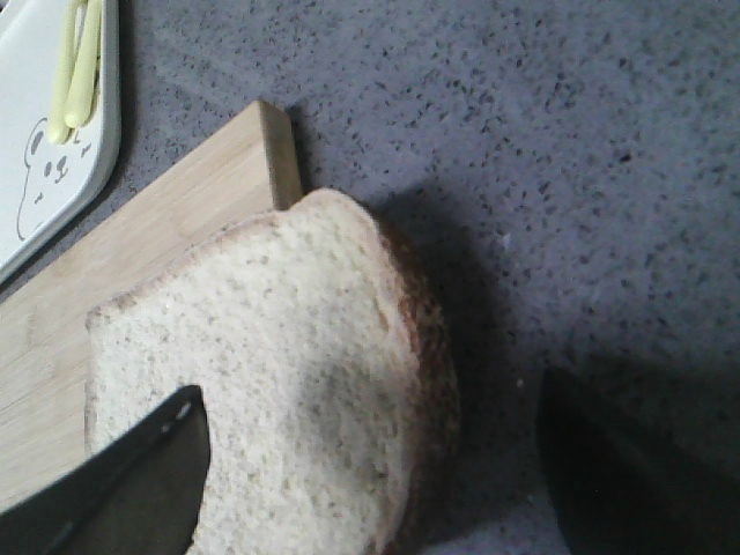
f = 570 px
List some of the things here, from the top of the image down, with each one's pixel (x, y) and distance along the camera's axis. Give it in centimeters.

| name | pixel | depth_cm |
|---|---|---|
| wooden cutting board | [246, 168] | 20.9 |
| white tray | [44, 185] | 35.9 |
| bread slice | [313, 338] | 14.4 |

